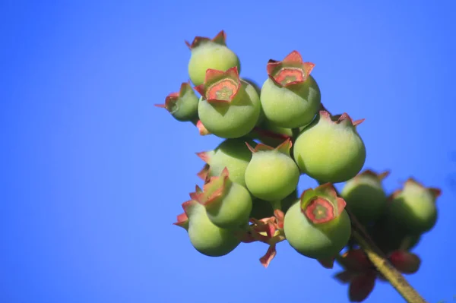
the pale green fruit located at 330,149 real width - 1 cm.
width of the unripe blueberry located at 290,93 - 1 cm.
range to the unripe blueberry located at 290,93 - 13 cm.
